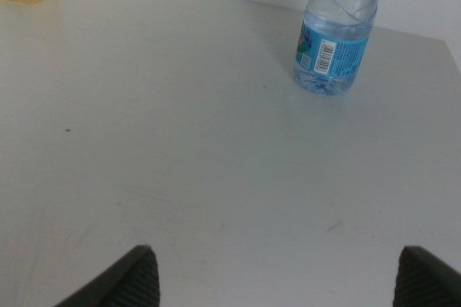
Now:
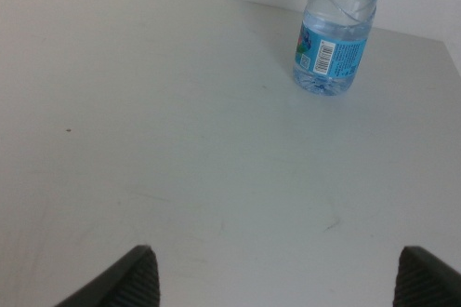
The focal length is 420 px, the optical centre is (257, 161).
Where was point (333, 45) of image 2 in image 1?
[333, 44]
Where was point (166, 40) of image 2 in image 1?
[167, 39]
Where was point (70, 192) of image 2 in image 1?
[69, 192]
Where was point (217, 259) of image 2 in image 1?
[216, 259]
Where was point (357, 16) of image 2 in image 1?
[358, 15]
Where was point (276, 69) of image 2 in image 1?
[277, 68]
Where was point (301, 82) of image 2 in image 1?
[302, 82]
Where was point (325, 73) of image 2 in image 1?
[326, 72]
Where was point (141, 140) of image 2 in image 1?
[141, 140]
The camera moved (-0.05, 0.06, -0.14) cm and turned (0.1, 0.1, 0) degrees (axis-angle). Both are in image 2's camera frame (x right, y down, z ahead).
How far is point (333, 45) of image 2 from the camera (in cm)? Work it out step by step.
In image 1: (333, 44)
Lens distortion: small
With the camera's turn undone = (333, 44) rotated by (-0.1, -0.1, 0) degrees = (332, 45)
Shift in x = 332 - 333 = -1 px, too small to triangulate
Estimated depth ≈ 38.9 cm
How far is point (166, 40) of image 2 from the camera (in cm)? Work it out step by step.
In image 1: (167, 39)
Lens distortion: small
With the camera's turn undone = (167, 39) rotated by (-0.1, -0.1, 0) degrees = (166, 40)
Shift in x = 166 - 166 = 0 px, too small to triangulate
Estimated depth ≈ 46.4 cm
